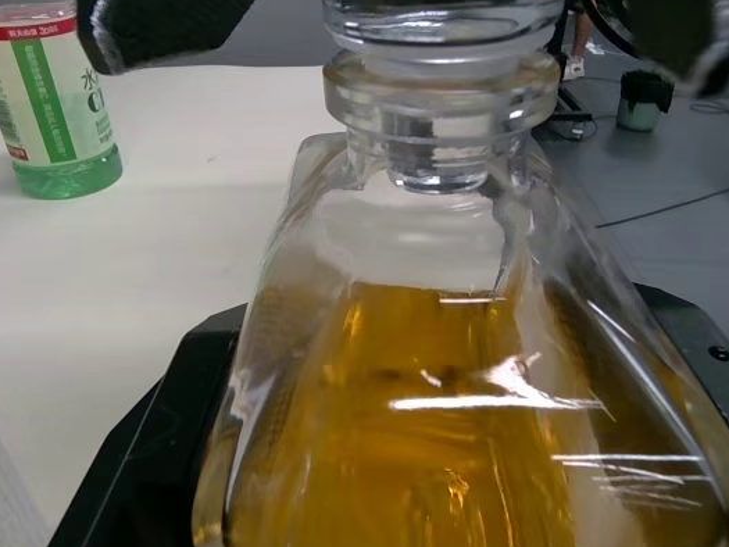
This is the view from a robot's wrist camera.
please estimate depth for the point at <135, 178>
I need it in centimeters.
approx. 36.3 cm
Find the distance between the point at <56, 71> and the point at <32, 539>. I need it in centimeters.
approx. 26.5 cm
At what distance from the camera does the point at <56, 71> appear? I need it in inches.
approx. 12.0 in
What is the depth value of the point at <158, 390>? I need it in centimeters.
approx. 6.7 cm
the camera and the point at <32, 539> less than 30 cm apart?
yes
